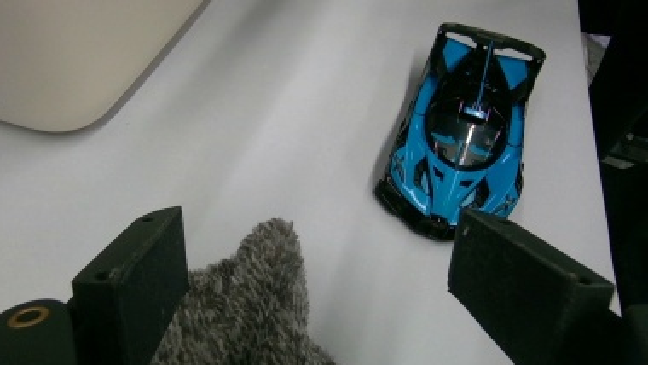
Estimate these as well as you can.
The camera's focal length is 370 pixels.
In reality, the toy car is 65 millimetres wide.
The estimated distance from the grey fuzzy cloth seen at (239, 359) to the toy car seen at (452, 171) is 141 millimetres.
The image puts the grey fuzzy cloth at a depth of 114 millimetres.
